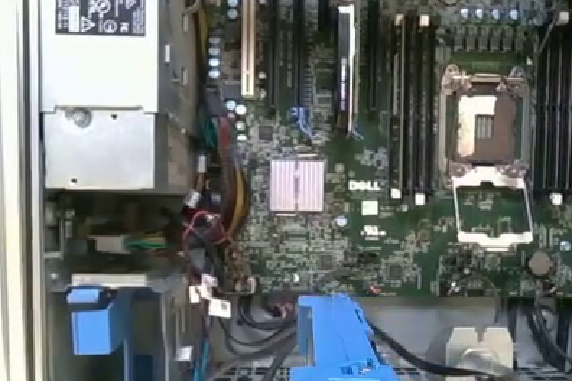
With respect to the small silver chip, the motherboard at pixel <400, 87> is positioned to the right in the frame.
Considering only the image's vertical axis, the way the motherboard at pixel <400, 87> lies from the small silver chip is up.
